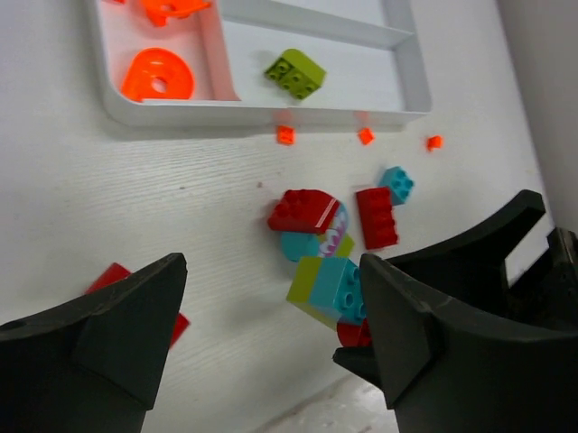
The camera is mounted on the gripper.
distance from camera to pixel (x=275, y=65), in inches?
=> 12.6 inches
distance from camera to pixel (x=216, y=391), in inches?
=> 10.9 inches
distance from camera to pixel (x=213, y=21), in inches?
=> 11.2 inches
